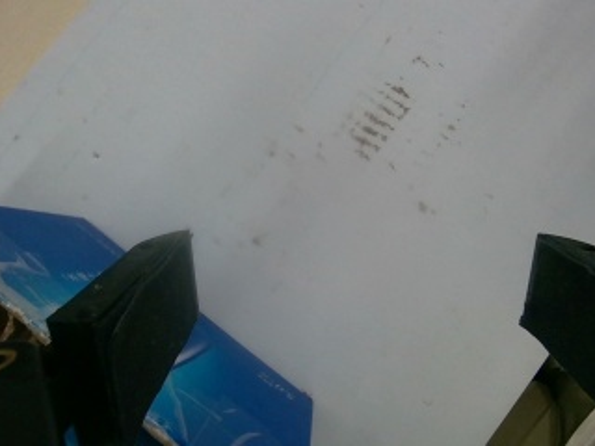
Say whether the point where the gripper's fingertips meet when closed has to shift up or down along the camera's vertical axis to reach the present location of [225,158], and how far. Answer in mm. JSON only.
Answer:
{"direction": "up", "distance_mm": 62}

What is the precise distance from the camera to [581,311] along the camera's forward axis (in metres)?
0.076

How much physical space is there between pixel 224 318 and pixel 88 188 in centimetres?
16.0

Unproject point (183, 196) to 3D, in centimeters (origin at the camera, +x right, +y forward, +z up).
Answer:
(-9.6, 34.8, 2.3)

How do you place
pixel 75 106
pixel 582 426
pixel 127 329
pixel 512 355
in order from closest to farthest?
pixel 127 329
pixel 512 355
pixel 75 106
pixel 582 426

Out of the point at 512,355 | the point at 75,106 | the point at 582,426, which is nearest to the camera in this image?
the point at 512,355

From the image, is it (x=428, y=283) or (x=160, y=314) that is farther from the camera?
(x=428, y=283)

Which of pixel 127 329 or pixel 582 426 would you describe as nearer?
pixel 127 329

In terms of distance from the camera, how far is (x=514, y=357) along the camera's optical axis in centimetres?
33.1

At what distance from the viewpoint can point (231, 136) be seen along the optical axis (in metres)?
0.350

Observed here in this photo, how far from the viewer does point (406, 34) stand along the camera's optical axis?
1.157 feet

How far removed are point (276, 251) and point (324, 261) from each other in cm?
4.1

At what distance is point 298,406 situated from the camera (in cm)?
30.1

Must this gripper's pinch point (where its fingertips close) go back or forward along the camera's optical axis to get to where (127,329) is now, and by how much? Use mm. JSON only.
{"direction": "back", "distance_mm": 44}

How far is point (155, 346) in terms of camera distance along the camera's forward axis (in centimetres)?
7.9

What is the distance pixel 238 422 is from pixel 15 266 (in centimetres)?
13.9

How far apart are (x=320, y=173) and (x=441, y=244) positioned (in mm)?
120

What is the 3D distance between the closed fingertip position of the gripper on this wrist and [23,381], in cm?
7.9

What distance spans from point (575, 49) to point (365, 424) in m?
0.378

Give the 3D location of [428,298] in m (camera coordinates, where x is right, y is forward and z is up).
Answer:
(0.111, 0.336, -0.064)

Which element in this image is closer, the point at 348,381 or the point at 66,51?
the point at 348,381

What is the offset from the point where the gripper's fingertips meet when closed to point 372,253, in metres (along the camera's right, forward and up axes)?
(0.048, 0.227, -0.018)

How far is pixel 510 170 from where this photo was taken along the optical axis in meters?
0.342

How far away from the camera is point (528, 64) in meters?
0.348

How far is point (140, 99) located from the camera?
35.5 cm

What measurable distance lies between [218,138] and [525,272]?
0.288m

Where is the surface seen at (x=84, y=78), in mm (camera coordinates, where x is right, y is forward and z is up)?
(-183, 358, 125)
